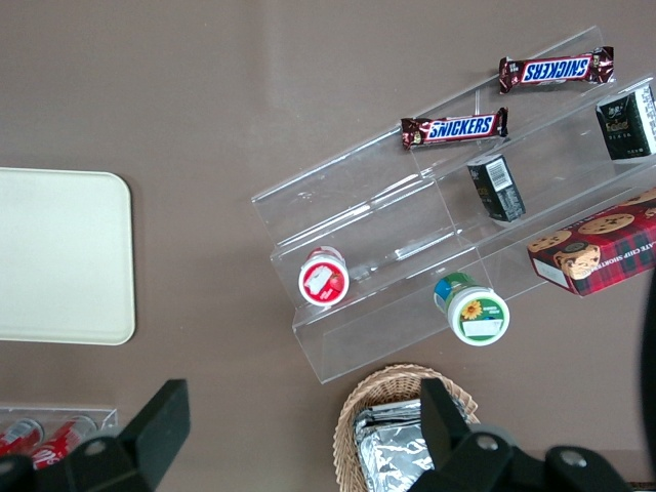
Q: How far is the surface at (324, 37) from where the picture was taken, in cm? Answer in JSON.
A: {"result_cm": 53.6}
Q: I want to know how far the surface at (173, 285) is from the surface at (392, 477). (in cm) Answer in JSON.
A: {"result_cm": 39.7}
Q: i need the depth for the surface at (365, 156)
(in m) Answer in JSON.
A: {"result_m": 0.556}
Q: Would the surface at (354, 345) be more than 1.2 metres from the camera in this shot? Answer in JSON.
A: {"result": false}
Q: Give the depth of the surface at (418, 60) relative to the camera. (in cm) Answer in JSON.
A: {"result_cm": 53.9}
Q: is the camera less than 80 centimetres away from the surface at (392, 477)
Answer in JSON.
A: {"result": true}
